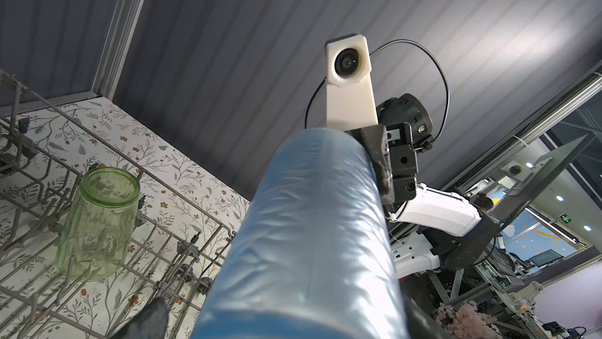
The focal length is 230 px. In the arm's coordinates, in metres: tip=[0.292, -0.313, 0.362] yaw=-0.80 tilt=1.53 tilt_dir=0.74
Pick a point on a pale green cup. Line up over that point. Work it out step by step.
Pale green cup: at (102, 222)
Where the gripper would land: below the picture
Gap right in the picture ≈ -0.125 m
Gap up in the picture ≈ 0.151 m
Picture right, in the arm's axes = (cos(yaw), sin(yaw)) = (cos(-0.80), sin(-0.80)) = (0.697, -0.717)
Picture up, in the arm's axes = (-sin(yaw), cos(yaw)) = (0.717, 0.697)
Move = gap right × picture right + gap up × picture up = -0.125 × (0.697, -0.717) + 0.151 × (0.717, 0.697) = (0.021, 0.195) m
Target = tip + move = (0.292, -0.313) + (0.021, 0.195) = (0.313, -0.118) m
Distance to move = √(0.021² + 0.195²) = 0.196 m
Already lined up (within 0.02 m)? 0.196 ≥ 0.02, so no
